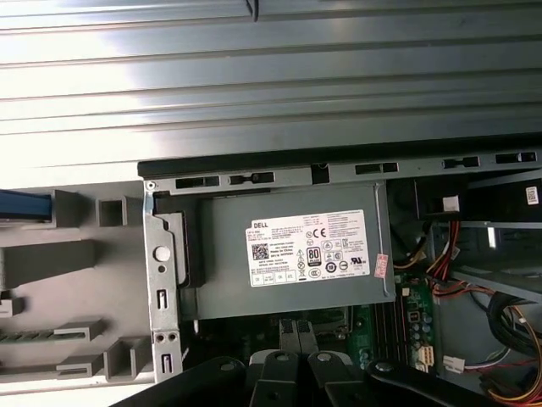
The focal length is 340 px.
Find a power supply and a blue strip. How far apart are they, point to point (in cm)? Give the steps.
Power supply: at (288, 253), depth ≈ 21.7 cm
Blue strip: at (17, 205), depth ≈ 28.3 cm
Gap across the image ≈ 23.0 cm
Depth gap = 28.3 − 21.7 = 6.6 cm
Straight-line distance = √(gap across the image² + depth gap²) = √(23.0² + 6.6²) = 23.9 cm
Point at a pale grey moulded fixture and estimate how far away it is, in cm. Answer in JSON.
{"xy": [76, 253], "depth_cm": 32.8}
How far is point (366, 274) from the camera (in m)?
0.217
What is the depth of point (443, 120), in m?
0.384
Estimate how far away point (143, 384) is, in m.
0.364
